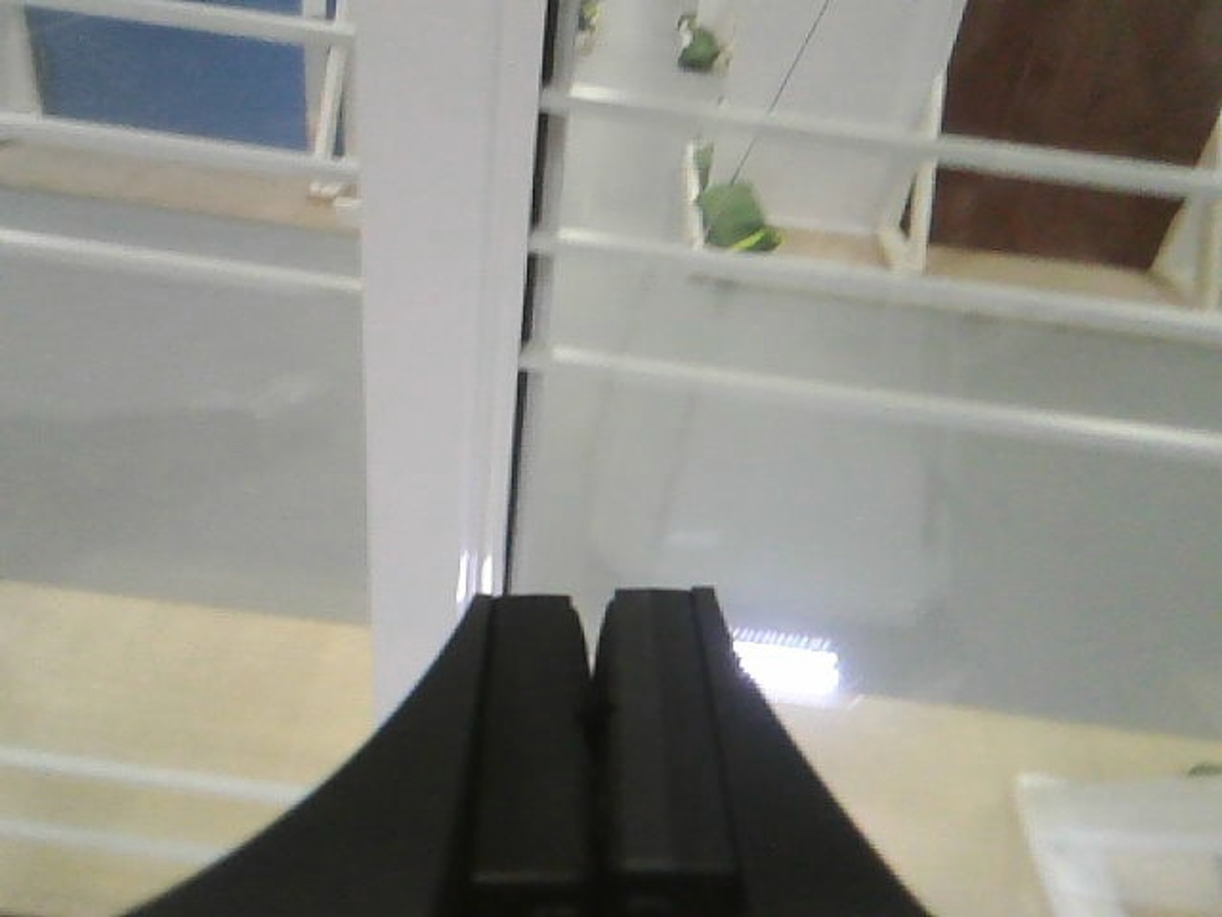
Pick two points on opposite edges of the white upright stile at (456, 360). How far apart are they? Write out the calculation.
Actual span ~ 7.8 cm
Opposite edges: (363, 360), (516, 360)
Apparent span = 516 - 363 = 153 px
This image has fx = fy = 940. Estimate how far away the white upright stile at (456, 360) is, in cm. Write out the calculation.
Distance = focal length * actual span / apparent span = 940 * 7.8 / 153 = 47.9 cm
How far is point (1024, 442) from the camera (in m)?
0.491
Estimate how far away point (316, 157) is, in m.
0.450
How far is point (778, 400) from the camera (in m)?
0.505
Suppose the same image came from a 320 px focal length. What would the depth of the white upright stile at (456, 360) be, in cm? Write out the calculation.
Distance = focal length * actual span / apparent span = 320 * 7.8 / 153 = 16.3 cm
